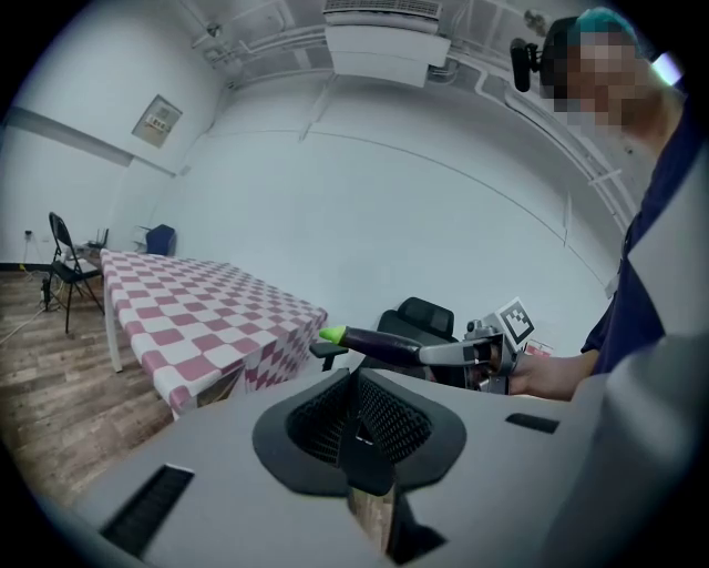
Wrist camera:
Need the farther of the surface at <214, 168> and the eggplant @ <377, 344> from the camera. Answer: surface at <214, 168>
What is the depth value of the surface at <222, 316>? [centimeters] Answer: 52.4
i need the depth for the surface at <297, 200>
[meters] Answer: 1.190
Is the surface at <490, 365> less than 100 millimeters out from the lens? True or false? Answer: false
